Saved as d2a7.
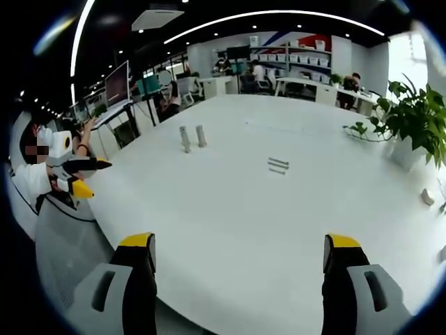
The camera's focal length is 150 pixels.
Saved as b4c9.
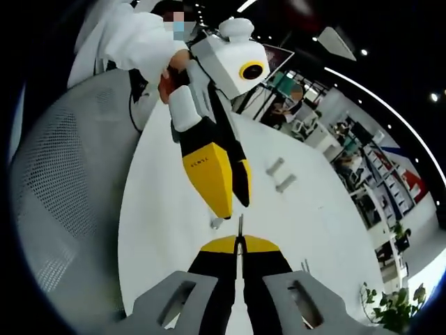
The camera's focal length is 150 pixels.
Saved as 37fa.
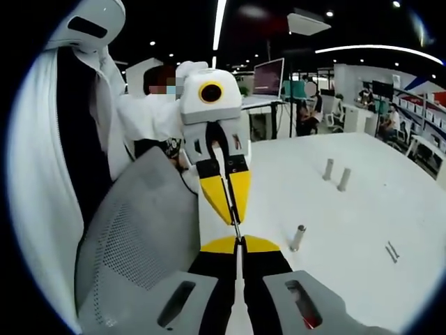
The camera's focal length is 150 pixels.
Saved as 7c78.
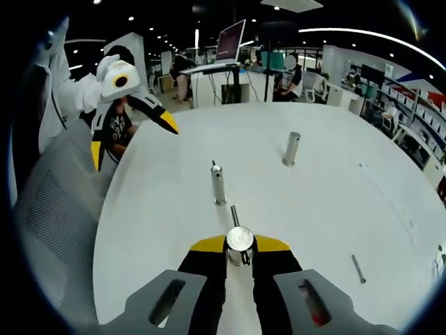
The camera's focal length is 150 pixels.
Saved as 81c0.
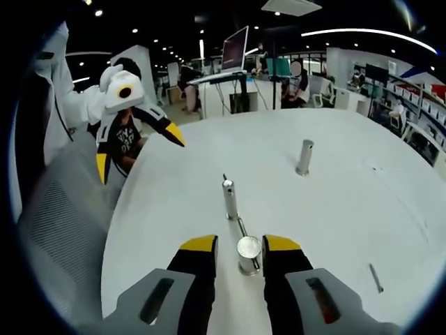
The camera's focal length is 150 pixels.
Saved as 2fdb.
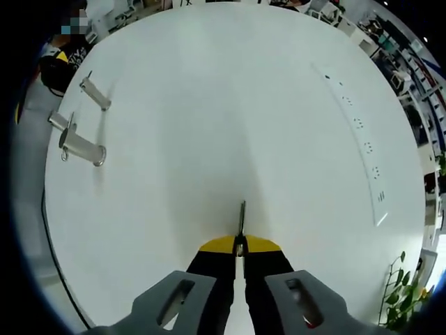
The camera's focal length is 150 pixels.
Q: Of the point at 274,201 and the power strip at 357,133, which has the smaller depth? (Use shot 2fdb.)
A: It's the point at 274,201.
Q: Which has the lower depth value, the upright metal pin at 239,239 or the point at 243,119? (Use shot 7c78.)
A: Should be the upright metal pin at 239,239.
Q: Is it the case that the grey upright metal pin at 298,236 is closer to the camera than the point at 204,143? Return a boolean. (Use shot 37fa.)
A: false
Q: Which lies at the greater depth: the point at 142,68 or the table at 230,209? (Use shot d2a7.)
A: The point at 142,68, I'd say.
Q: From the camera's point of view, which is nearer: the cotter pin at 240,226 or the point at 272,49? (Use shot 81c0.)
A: The cotter pin at 240,226, I think.
